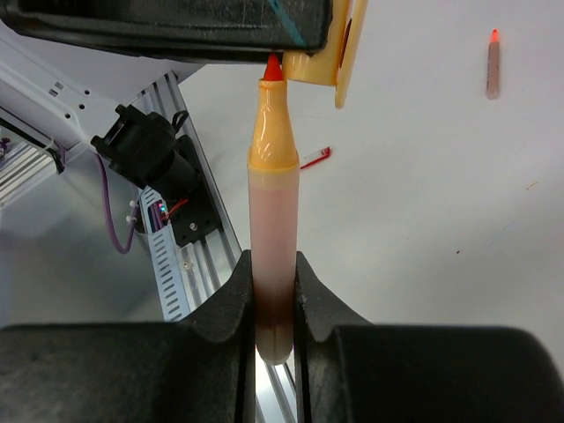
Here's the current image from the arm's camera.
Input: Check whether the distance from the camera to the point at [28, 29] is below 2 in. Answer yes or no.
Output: no
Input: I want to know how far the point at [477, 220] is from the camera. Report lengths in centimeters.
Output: 34.0 cm from the camera.
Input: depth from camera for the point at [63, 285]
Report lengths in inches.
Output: It's roughly 21.6 in from the lens.
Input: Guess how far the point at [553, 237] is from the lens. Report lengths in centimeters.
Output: I'd say 30.8 cm.
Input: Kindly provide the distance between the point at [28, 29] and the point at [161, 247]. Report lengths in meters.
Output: Close to 0.436 m.
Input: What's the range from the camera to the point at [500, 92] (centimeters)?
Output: It's roughly 38.8 cm from the lens.
